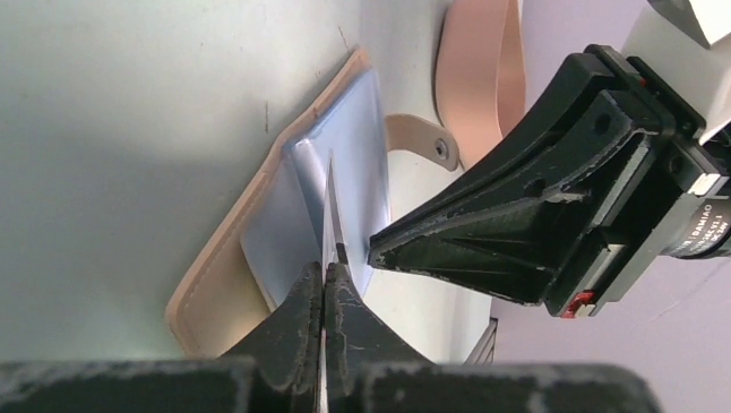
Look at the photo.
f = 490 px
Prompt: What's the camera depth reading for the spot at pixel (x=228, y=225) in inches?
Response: 5.7 in

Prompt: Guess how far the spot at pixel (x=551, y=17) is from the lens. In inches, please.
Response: 30.1 in

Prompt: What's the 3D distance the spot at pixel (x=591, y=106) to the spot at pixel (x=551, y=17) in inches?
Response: 26.1 in

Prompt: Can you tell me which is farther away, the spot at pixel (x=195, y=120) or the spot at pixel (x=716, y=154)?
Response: the spot at pixel (x=716, y=154)

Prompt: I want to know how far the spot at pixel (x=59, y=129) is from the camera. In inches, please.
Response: 3.8 in

